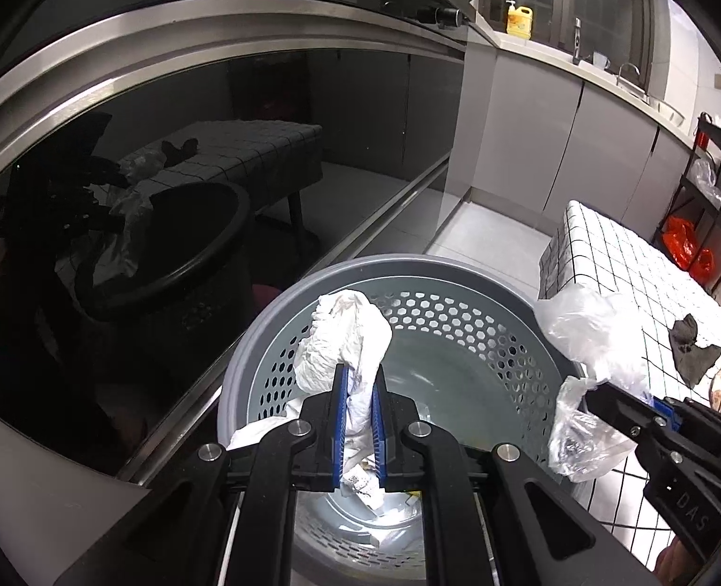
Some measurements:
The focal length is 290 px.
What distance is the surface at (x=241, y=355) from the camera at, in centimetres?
Depth: 17.9cm.
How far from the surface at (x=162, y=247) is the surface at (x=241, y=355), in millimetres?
Estimated: 99mm.
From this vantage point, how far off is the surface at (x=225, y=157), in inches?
Its depth is about 7.1in.
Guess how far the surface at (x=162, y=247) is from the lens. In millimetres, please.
The surface at (x=162, y=247) sits about 171mm away.
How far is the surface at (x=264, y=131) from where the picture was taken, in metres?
It's 0.197m away.
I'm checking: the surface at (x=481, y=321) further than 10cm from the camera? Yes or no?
Yes
